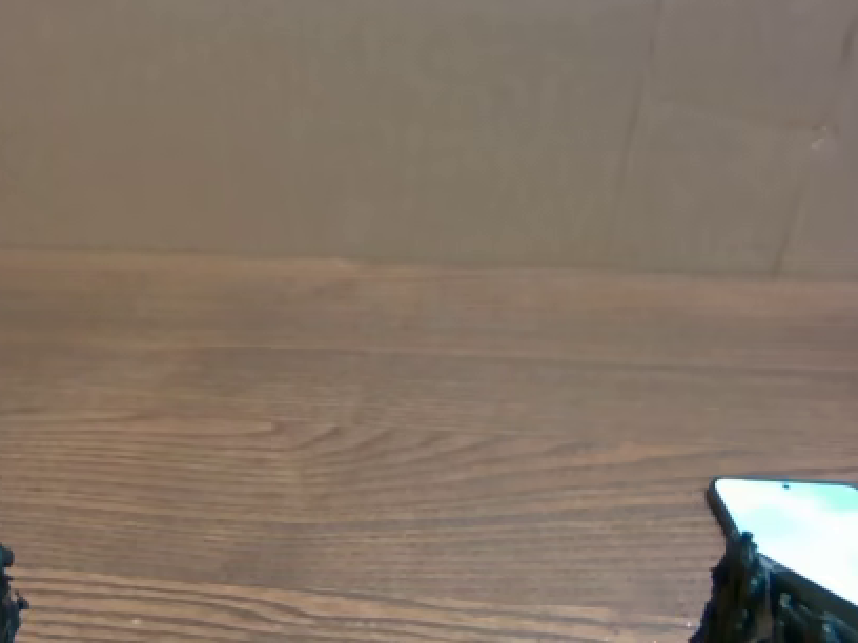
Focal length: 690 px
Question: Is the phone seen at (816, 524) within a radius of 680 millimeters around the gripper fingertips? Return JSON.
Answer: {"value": true}

